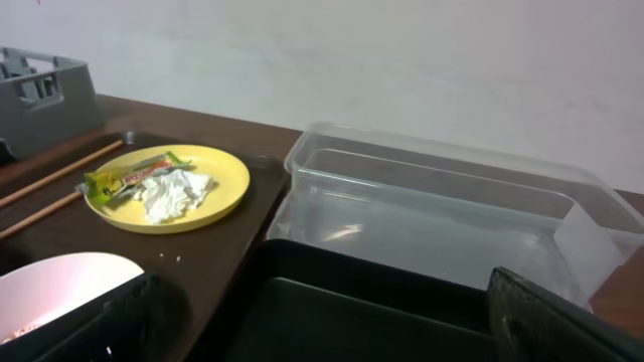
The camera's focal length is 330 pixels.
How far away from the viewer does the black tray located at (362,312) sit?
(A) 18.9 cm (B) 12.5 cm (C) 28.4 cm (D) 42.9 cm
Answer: C
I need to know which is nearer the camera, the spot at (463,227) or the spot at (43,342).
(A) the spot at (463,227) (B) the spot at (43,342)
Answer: B
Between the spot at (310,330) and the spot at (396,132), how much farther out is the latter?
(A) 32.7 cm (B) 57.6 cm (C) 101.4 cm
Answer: A
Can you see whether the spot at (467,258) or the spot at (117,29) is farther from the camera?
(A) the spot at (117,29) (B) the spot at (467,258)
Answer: A
